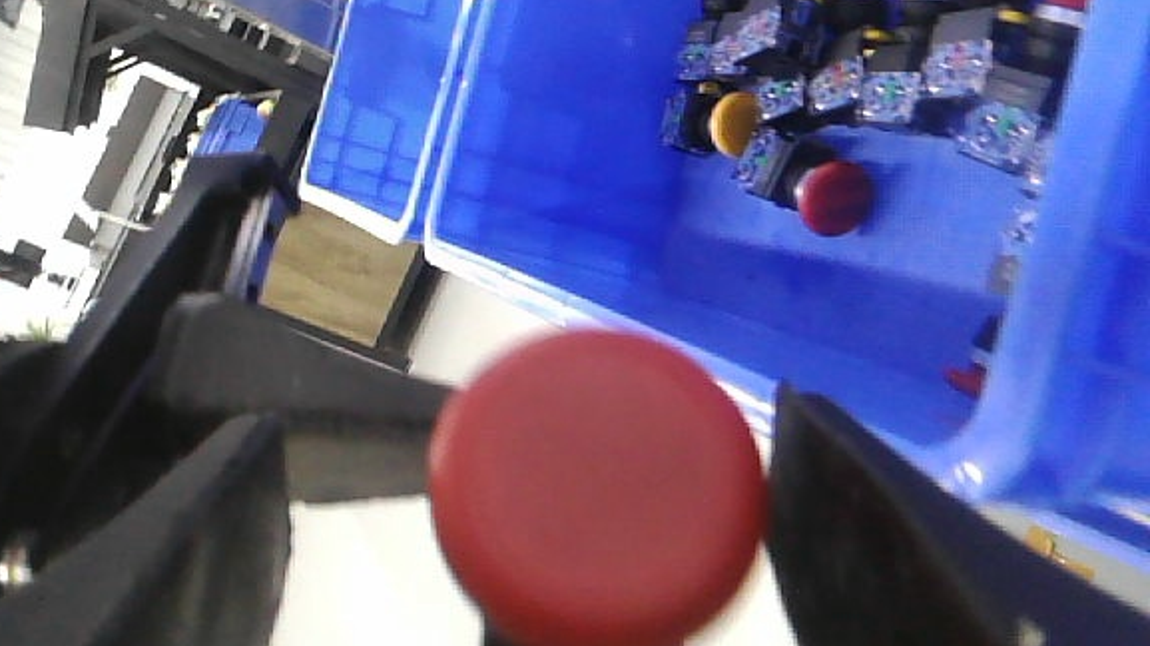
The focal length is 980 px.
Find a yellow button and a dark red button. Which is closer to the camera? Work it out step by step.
Yellow button: pixel (736, 116), depth ≈ 56.4 cm
Dark red button: pixel (838, 190), depth ≈ 48.3 cm
Comparison: 48.3 < 56.4
Closer to the camera: dark red button
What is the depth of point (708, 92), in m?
0.600
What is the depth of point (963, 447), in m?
0.215
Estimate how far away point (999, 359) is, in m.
0.214
